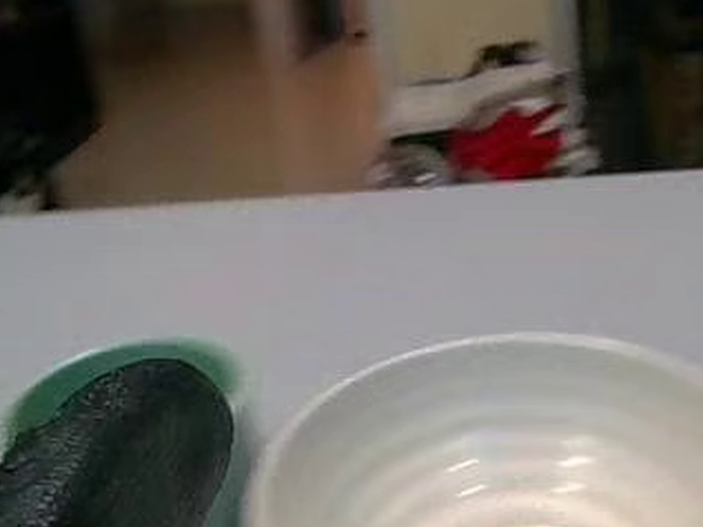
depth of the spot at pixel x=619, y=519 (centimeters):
28.7
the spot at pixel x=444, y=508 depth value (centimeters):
30.3
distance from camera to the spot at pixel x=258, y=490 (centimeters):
27.0
